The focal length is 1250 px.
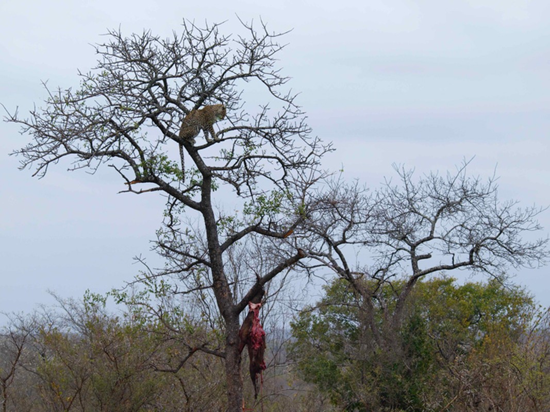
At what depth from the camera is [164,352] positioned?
27.3 meters

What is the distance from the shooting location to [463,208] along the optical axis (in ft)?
133

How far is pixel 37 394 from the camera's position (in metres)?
35.6

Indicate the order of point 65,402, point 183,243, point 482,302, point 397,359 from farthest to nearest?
point 482,302, point 397,359, point 65,402, point 183,243

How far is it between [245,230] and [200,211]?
0.79 meters

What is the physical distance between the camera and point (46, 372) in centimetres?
2798

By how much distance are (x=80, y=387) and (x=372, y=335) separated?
16.1m

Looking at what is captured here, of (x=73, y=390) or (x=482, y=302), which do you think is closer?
(x=73, y=390)

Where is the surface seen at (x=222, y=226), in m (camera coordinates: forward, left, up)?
(20.66, 0.86, -0.34)

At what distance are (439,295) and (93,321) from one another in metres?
17.1

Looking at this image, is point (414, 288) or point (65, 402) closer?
point (65, 402)

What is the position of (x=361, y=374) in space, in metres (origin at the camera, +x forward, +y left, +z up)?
(38.19, -2.64, -5.15)

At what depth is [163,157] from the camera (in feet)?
61.9

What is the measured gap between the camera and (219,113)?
63.5ft

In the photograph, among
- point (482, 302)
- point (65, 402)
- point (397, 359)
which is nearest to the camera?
point (65, 402)

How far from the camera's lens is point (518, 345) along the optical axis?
2378 centimetres

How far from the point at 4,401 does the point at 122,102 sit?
10.00m

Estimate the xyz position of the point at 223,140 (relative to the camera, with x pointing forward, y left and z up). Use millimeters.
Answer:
(19547, 808, 1030)

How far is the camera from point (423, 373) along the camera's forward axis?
3872 cm

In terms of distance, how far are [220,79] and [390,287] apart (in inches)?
998

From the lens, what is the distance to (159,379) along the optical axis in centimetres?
2706

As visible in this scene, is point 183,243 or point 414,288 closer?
point 183,243

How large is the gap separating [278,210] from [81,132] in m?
3.56
